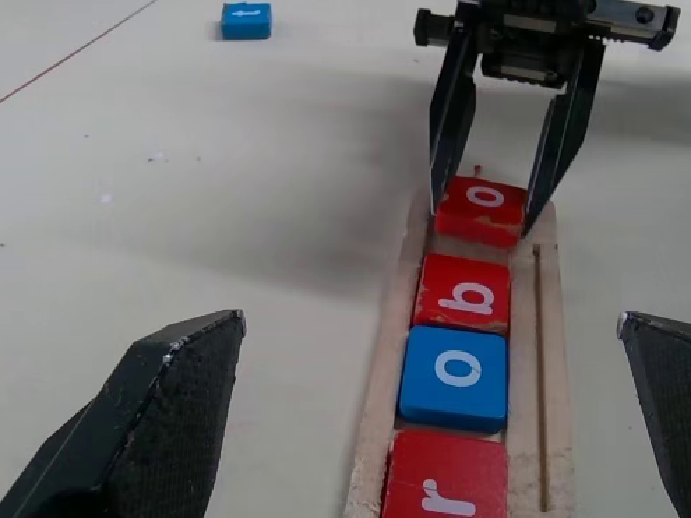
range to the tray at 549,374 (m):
0.165
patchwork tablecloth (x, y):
No patchwork tablecloth in this image
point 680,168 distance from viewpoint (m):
0.253
